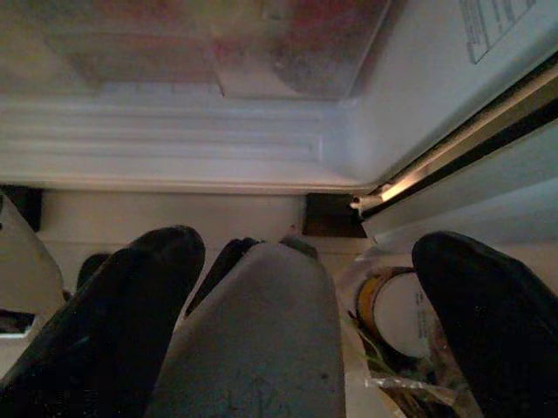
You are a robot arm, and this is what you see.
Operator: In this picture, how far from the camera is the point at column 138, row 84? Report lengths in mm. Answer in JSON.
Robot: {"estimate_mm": 420}
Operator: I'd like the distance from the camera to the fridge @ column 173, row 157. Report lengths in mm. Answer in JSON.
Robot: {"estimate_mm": 427}
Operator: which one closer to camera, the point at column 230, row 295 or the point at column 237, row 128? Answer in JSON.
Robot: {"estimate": "point at column 230, row 295"}
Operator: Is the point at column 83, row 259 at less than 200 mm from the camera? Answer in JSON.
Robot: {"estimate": false}
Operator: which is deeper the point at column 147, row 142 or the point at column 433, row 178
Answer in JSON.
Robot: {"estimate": "point at column 147, row 142"}
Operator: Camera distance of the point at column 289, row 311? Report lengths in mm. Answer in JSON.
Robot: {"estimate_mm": 127}
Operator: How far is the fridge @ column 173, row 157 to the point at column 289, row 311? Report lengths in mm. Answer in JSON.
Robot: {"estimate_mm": 341}
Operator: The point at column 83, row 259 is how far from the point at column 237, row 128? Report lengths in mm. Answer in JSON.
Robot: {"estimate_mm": 318}
